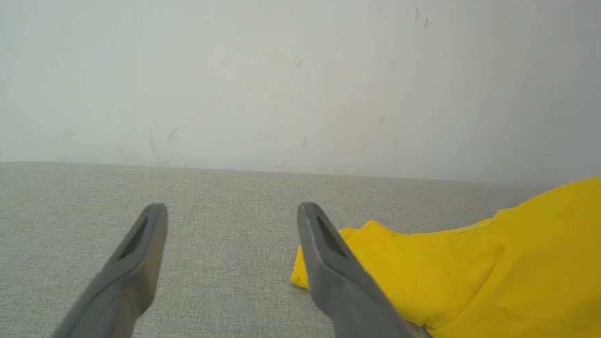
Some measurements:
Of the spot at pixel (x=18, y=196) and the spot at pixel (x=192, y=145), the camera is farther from the spot at pixel (x=192, y=145).
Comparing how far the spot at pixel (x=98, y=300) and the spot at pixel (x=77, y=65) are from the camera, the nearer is the spot at pixel (x=98, y=300).
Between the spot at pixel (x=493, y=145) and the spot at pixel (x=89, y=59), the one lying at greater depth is the spot at pixel (x=493, y=145).
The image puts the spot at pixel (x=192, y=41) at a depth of 47.6 cm.
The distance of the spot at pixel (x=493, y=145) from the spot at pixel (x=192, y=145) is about 52.8 cm.
